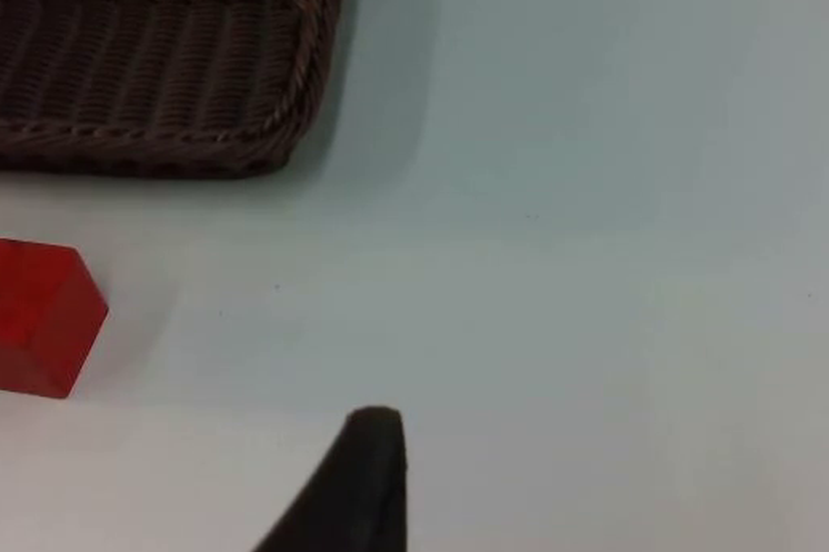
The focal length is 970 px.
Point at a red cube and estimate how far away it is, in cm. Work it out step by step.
Location: (21, 306)
Endpoints: (9, 391), (31, 243)
Span in pixels = √((31 - 9)² + (391 - 243)²) = 150 px
True span ≈ 6.6 cm
Depth = focal length × true span / span in pixels = 970 × 6.6 / 150 = 42.7 cm
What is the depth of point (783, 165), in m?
0.506
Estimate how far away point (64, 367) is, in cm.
42.8
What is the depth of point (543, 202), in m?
0.496
